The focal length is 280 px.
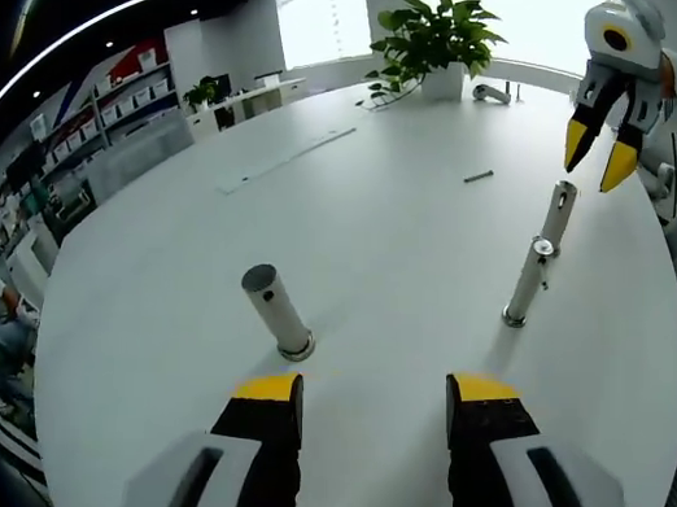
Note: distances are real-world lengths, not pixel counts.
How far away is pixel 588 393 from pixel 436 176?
285 mm

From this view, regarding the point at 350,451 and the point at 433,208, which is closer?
the point at 350,451

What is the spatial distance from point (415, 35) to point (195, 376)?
35.11 inches

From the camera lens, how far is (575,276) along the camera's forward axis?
0.529ft

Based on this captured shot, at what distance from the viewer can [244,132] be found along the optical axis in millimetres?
724

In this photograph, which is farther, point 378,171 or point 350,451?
point 378,171

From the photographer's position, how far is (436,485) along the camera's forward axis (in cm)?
9.1

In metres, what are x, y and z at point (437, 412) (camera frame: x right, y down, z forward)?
(0.051, 0.086, 0.121)

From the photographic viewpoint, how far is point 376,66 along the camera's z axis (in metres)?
2.467

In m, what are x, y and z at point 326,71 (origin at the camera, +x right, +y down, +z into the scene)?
(-0.220, -2.285, 2.917)

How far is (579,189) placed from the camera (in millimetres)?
252

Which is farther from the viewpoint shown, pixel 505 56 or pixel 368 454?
pixel 505 56

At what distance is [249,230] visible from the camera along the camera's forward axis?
290mm

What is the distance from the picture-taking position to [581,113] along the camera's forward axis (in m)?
0.145

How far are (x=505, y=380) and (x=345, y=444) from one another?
97 millimetres

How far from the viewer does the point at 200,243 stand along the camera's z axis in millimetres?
292

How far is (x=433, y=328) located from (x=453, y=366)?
29mm

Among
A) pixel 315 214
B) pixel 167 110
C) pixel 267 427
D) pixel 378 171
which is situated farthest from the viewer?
pixel 167 110

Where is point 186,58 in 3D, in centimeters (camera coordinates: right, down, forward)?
(-275.8, -331.4, 329.8)

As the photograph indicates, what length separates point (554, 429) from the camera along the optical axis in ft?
0.297

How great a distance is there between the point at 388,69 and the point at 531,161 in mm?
517

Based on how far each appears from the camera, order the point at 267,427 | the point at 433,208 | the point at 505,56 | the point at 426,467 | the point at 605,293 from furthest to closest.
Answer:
1. the point at 505,56
2. the point at 433,208
3. the point at 605,293
4. the point at 426,467
5. the point at 267,427

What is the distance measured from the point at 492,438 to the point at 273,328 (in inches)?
4.81
